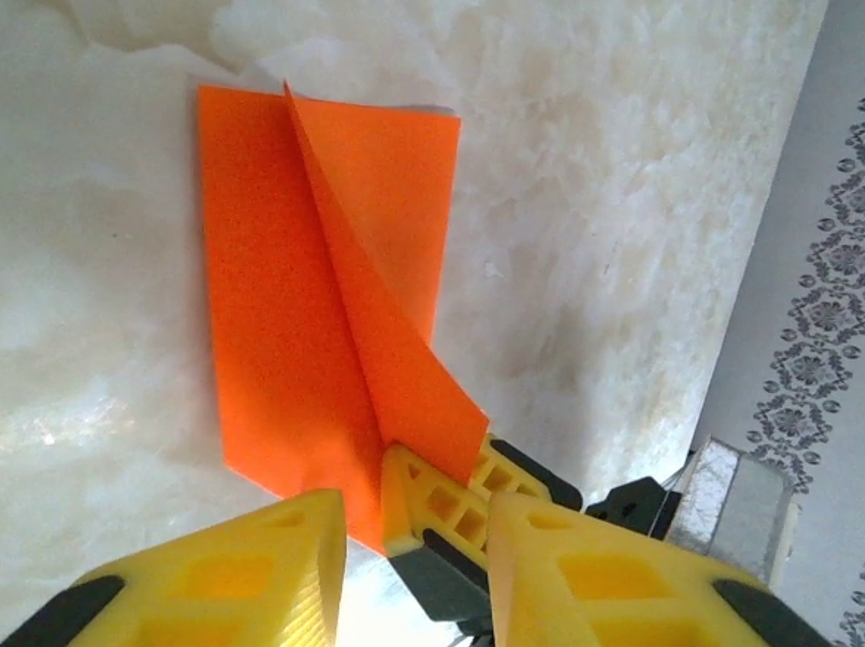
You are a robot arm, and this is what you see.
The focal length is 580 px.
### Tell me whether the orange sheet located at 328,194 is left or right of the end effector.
Left for the orange sheet located at 328,194.

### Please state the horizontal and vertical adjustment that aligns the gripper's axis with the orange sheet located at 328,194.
The gripper should go 0.025 m to the left and 0.030 m up.

